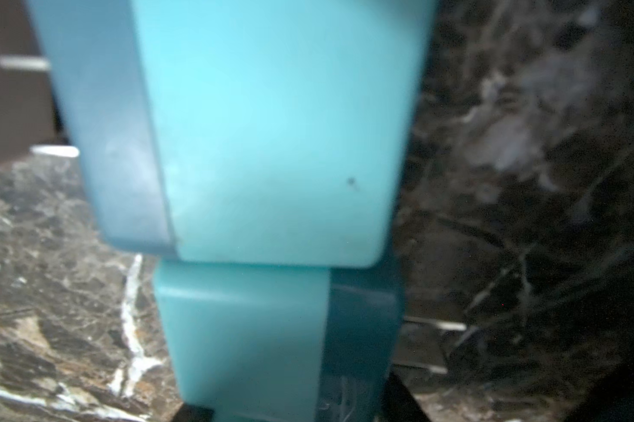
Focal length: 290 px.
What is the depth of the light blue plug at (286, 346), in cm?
5.6
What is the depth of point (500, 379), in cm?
8.9
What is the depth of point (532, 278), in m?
0.07
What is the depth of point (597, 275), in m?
0.07
